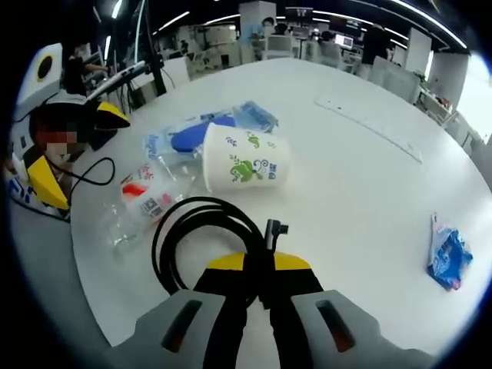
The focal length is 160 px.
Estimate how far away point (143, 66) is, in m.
0.31
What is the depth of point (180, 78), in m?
1.48
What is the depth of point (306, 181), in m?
0.19
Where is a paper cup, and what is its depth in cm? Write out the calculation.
Location: (241, 157)
Edge pixels: (203, 157), (289, 157)
Size in the image = 289 - 203 = 86 px
True size ~ 8.0 cm
Depth = focal length * true size / size in the image = 160 * 8.0 / 86 = 14.9 cm
